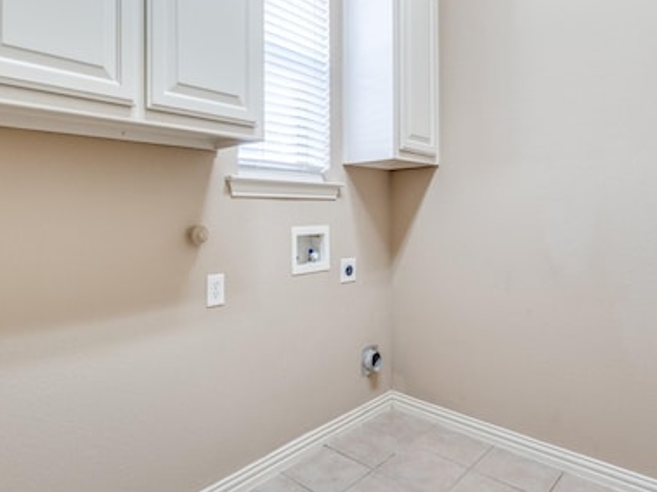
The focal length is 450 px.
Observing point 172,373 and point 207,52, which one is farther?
point 172,373

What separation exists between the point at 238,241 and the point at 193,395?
0.61m

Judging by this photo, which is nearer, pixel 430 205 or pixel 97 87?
pixel 97 87

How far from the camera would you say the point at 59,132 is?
4.19ft

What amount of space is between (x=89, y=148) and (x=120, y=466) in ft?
3.46

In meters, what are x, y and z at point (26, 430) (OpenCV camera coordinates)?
(-0.88, 0.53, 1.31)

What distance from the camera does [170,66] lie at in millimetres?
1227

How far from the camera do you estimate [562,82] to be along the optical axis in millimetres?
2054

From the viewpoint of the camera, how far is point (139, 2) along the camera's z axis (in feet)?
3.78

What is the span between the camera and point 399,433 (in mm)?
2442

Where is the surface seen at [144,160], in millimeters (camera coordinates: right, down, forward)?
(-643, -302, 1516)

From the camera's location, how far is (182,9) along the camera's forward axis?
124cm

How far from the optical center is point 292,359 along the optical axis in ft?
6.99

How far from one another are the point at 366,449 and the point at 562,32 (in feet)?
6.99

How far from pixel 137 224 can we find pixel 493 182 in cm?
167

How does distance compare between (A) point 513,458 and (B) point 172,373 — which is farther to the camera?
(A) point 513,458

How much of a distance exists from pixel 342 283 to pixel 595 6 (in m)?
1.68

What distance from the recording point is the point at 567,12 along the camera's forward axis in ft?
6.62

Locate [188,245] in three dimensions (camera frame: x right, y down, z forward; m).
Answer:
(-0.53, -0.01, 1.68)

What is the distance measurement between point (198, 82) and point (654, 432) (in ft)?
7.14

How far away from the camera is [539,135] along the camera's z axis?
2.14 metres

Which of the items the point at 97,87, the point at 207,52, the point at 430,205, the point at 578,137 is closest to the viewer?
the point at 97,87

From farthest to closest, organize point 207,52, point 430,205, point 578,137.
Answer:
point 430,205, point 578,137, point 207,52
